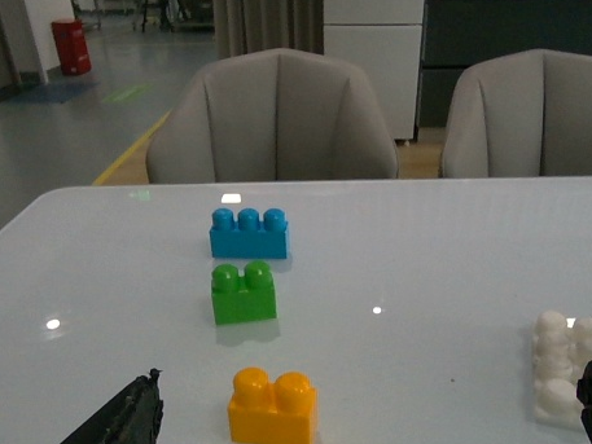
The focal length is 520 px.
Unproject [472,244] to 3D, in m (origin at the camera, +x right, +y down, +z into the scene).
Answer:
(0.233, 0.030, 0.678)

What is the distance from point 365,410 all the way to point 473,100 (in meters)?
0.76

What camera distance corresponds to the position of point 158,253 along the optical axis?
0.68 meters

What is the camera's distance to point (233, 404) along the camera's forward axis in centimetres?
38.1

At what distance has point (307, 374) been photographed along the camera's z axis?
46.5 centimetres

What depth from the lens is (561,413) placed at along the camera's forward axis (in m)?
0.40

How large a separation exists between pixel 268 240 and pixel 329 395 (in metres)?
0.24

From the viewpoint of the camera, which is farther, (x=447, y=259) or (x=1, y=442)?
(x=447, y=259)

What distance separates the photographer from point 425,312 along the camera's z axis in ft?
1.78

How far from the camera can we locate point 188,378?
18.37 inches

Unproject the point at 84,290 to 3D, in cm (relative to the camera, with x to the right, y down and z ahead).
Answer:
(-24.9, 8.1, 61.1)

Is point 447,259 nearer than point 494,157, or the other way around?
point 447,259

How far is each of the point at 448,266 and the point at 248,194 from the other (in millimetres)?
354

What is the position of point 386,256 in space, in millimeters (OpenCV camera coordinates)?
(115, 45, 655)

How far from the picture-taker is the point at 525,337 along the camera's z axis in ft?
1.64

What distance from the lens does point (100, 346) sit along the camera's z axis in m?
0.52

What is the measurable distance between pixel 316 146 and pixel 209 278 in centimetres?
50.2

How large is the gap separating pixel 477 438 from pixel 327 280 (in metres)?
0.26

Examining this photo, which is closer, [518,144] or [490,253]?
[490,253]

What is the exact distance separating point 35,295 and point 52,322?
0.232 feet

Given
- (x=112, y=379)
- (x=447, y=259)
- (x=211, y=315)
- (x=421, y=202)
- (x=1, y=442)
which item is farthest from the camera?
(x=421, y=202)

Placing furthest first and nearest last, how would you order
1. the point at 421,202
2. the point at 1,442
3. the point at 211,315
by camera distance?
the point at 421,202
the point at 211,315
the point at 1,442

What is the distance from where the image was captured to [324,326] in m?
0.53
